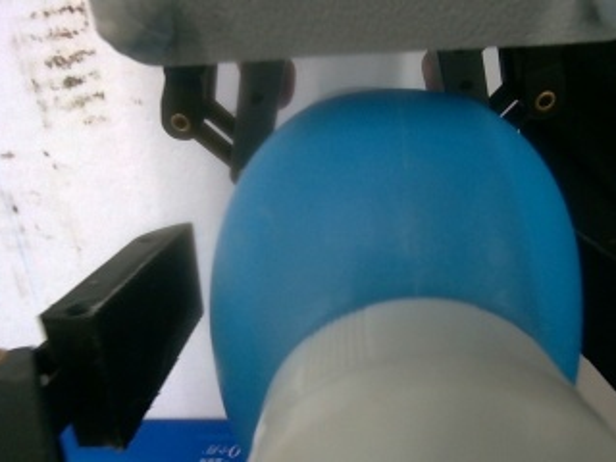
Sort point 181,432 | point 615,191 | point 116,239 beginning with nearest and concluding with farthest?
point 116,239 < point 181,432 < point 615,191

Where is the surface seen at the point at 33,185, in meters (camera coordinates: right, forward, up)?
(-0.160, 0.253, 0.026)

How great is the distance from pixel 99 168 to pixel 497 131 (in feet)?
0.737

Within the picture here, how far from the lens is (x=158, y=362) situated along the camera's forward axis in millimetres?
90

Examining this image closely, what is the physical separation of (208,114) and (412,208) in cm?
6.5

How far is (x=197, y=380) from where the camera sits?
11.06 inches

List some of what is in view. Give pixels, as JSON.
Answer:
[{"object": "white cap", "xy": [426, 385]}]

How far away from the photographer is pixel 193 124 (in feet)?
0.370

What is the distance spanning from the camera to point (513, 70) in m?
0.107

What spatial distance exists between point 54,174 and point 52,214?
25 millimetres

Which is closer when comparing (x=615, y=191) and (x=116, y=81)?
(x=116, y=81)

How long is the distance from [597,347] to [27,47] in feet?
0.928

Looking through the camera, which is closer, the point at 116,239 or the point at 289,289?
the point at 289,289

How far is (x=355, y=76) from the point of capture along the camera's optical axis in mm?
217

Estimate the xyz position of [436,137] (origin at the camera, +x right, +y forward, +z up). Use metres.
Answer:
(0.027, 0.086, 0.019)

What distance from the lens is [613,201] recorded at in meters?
0.304

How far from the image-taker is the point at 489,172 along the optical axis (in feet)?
0.276

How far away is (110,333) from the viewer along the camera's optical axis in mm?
74
